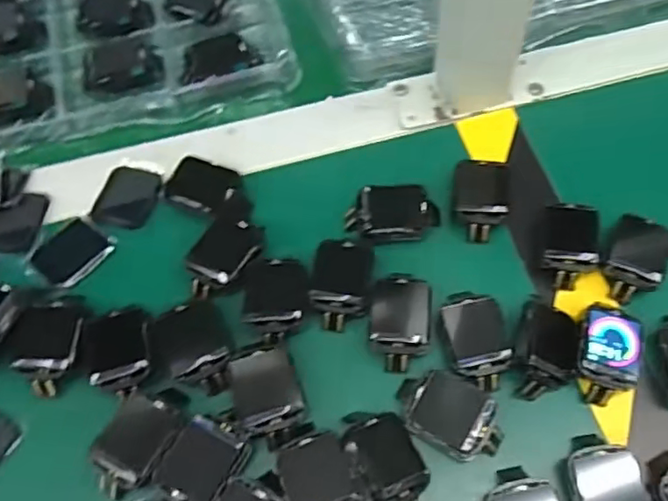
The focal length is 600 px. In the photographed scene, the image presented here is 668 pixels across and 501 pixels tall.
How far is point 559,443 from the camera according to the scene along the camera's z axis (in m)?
0.288

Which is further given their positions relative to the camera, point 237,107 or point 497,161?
point 237,107

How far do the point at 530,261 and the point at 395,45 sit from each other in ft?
0.582

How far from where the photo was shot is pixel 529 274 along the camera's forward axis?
324 millimetres

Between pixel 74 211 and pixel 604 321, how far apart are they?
0.990 feet

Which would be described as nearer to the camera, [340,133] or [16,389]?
[16,389]

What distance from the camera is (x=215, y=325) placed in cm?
31.9

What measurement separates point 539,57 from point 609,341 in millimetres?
204

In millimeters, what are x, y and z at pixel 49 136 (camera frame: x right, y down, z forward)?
(-179, -72, 397)

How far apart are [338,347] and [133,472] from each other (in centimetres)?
11.2

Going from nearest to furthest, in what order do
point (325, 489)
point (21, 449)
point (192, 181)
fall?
1. point (325, 489)
2. point (21, 449)
3. point (192, 181)

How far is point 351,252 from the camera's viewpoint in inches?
12.92

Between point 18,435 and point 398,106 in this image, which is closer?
point 18,435

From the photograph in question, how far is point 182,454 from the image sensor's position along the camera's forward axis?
28.0 cm

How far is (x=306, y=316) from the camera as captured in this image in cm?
31.5

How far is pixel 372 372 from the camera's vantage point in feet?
1.012

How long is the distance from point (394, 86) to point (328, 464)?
0.789ft

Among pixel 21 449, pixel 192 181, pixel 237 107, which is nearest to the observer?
pixel 21 449

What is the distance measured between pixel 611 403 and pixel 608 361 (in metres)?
0.024

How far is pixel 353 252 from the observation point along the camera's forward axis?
1.077 feet

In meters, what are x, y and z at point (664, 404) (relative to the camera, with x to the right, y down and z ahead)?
(0.168, 0.078, 0.289)

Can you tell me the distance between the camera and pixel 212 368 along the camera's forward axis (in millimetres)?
302

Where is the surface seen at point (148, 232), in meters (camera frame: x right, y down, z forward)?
(-0.104, -0.010, 0.348)
